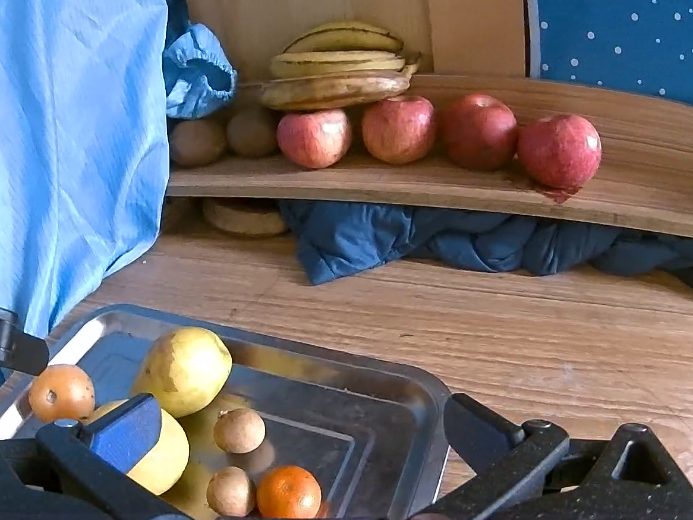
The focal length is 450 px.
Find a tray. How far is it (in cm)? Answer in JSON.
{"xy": [361, 421], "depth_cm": 24.7}
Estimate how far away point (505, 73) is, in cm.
33.4
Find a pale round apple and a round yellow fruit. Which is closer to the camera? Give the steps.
Pale round apple: at (312, 139), depth: about 34.8 cm
Round yellow fruit: at (186, 368), depth: about 24.4 cm
Depths: 24.4 < 34.8
Answer: round yellow fruit
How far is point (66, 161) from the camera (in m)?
0.364
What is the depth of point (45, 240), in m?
0.337
